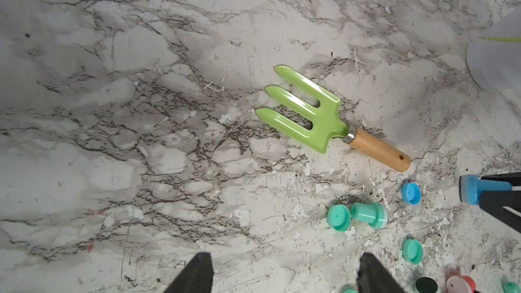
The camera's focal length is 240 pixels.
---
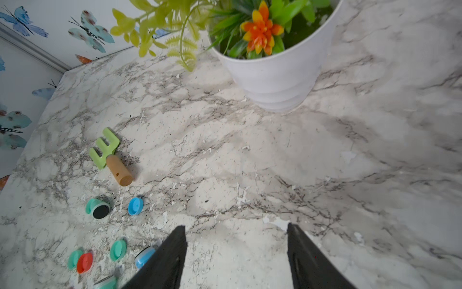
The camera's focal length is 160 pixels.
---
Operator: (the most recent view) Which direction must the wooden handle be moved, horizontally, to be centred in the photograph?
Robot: right
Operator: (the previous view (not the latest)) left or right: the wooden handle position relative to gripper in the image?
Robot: right
